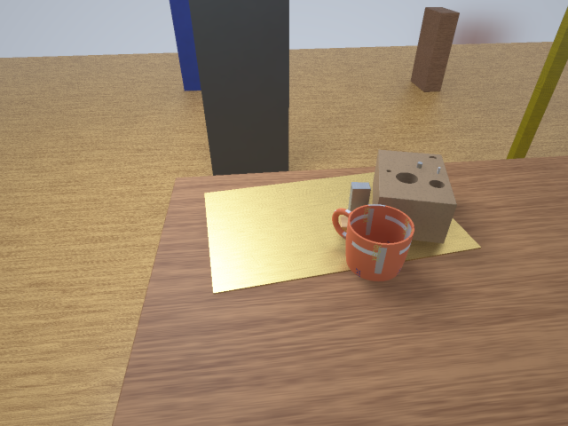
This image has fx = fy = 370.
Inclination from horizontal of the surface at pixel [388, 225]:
88 deg
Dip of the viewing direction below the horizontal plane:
37 deg
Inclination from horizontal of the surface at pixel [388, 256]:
89 deg
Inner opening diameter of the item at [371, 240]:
8.5 centimeters
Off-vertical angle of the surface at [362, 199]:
0 deg
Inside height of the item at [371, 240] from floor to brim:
7.2 centimeters
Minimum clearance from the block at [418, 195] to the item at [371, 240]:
1.7 centimeters
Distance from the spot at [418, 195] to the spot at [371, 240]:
13.6 centimeters
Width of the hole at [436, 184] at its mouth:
2.4 centimeters
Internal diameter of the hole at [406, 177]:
3.5 centimeters
